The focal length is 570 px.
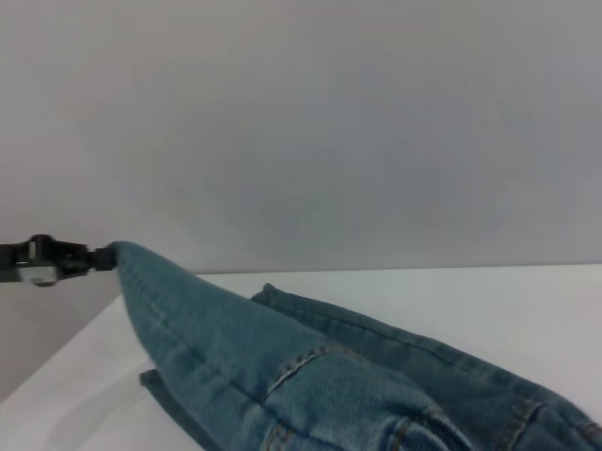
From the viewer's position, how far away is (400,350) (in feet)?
1.416

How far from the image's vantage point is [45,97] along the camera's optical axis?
27.50 inches

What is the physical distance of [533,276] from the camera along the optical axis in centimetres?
44.5

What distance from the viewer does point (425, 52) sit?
38.5 cm

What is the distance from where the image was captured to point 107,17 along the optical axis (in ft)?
1.761

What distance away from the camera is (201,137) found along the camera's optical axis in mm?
583

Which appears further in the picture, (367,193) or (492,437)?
(367,193)

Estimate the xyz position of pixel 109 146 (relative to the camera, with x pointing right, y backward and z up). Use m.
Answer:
(-0.240, -0.696, 0.098)

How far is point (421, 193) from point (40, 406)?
0.524 m

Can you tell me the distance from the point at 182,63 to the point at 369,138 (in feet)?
0.626

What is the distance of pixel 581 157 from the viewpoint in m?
0.379

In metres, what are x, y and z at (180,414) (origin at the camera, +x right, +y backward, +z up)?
(-0.114, -0.512, -0.168)

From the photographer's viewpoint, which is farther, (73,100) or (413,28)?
(73,100)

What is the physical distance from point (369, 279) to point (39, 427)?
405mm

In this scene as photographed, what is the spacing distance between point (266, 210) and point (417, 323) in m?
0.219

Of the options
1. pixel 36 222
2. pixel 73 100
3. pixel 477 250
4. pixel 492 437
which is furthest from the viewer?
pixel 36 222

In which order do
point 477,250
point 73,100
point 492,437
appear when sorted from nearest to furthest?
point 492,437 → point 477,250 → point 73,100

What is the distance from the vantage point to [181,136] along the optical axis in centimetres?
60.2

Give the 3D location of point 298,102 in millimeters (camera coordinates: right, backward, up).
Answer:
(-7, -477, 104)

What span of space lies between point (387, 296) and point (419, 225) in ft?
0.238

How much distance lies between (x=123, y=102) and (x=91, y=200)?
0.256 m

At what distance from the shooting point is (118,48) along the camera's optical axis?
55.8cm

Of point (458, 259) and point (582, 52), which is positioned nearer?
point (582, 52)
